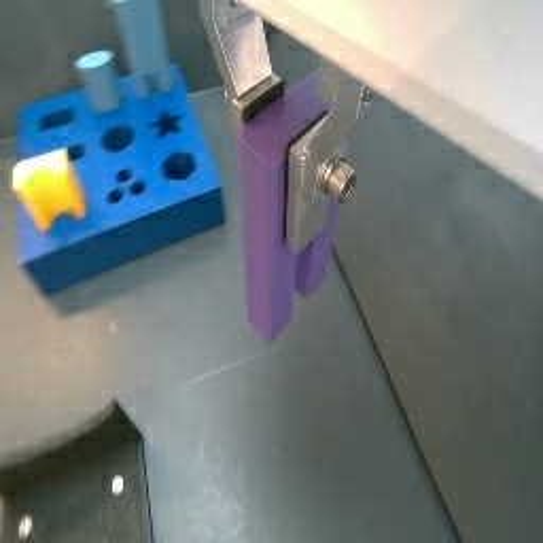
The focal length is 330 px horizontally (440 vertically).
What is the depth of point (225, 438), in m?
0.32
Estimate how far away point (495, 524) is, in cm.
26.3
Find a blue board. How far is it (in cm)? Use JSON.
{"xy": [145, 170], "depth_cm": 41.2}
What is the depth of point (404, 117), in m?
0.36
